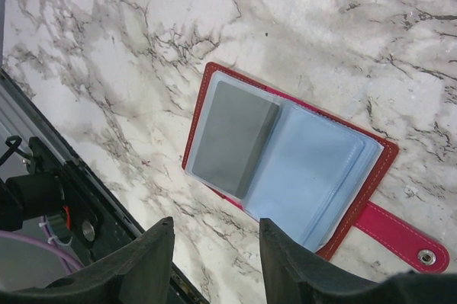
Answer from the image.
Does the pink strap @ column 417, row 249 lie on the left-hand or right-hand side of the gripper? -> right
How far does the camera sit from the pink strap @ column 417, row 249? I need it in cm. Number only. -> 18.4
